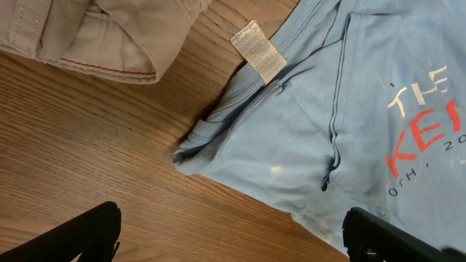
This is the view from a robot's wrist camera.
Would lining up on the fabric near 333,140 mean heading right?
yes
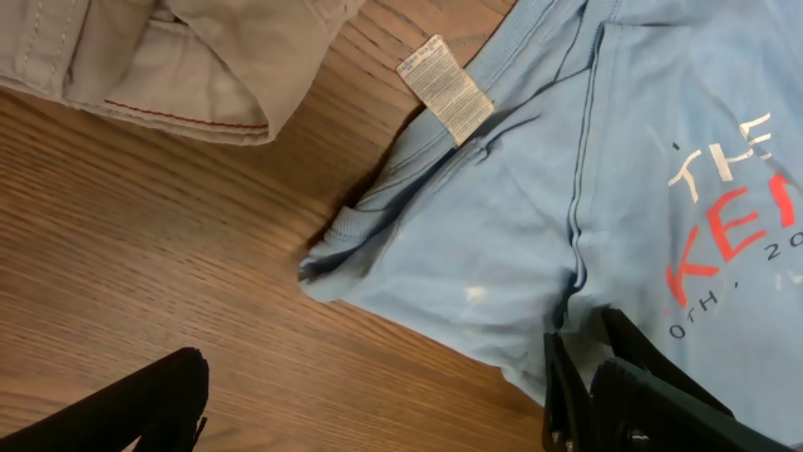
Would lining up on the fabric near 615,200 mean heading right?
yes
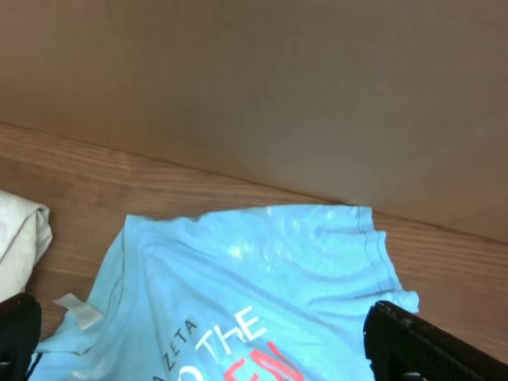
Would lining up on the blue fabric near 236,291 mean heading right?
yes
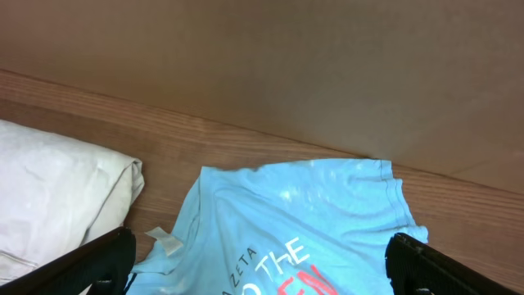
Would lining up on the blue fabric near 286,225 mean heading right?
yes
